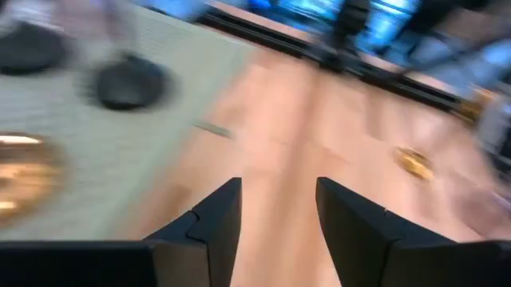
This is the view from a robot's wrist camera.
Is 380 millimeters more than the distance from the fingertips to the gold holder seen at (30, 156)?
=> Yes
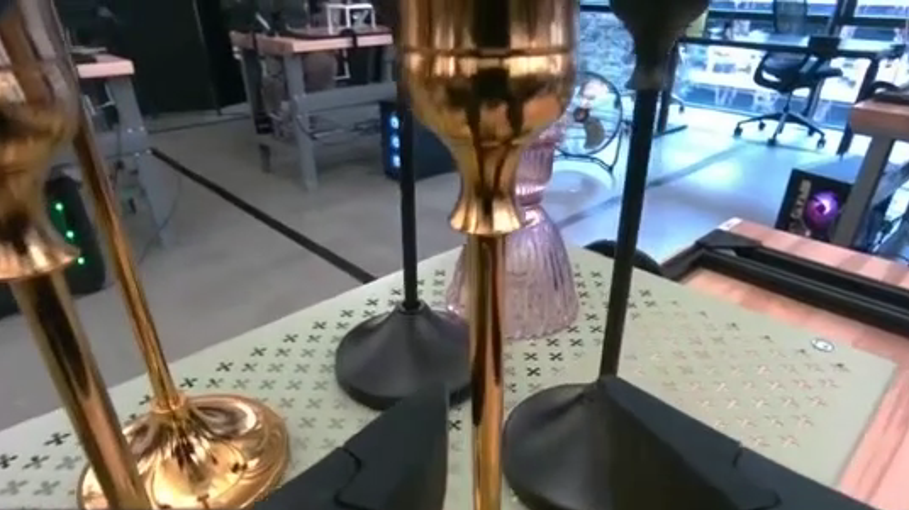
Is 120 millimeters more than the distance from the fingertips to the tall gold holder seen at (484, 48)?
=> Yes
